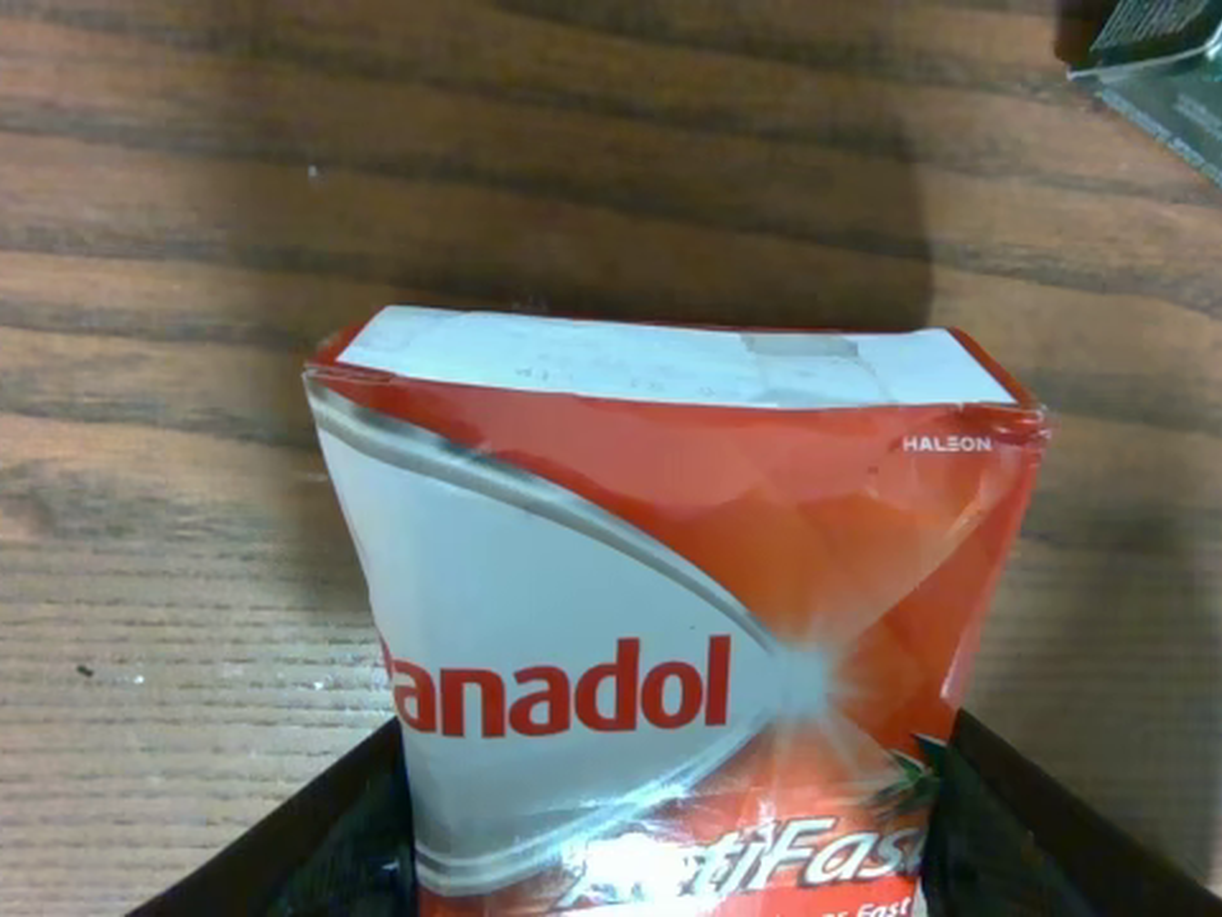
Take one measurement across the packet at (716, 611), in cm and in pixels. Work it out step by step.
True size: about 5.3 cm
Opposite edges: (375, 611), (981, 611)
Size in the image = 981 - 375 = 606 px
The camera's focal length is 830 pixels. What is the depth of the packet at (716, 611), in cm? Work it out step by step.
Depth = focal length * true size / size in the image = 830 * 5.3 / 606 = 7.3 cm
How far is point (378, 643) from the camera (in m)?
0.116
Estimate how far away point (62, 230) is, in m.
0.095
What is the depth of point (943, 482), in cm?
7.0
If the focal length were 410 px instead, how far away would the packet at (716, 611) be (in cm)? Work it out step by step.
Depth = focal length * true size / size in the image = 410 * 5.3 / 606 = 3.6 cm
